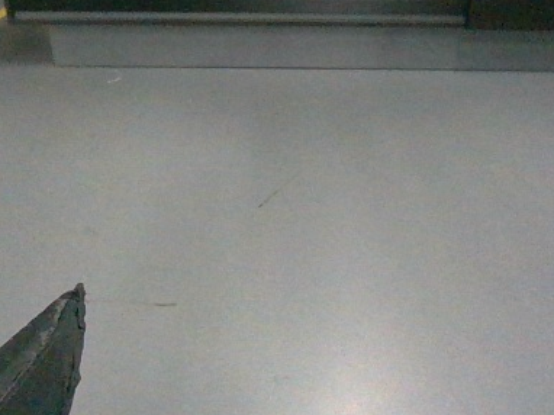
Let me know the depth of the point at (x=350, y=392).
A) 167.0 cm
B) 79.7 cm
B
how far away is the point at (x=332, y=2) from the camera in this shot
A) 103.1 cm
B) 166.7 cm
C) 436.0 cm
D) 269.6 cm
B
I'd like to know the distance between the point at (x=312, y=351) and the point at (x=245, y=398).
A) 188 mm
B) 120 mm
B
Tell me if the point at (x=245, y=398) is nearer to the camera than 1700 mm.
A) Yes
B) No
A
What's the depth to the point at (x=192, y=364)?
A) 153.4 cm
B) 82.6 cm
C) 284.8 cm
B
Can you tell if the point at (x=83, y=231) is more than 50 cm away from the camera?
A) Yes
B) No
A
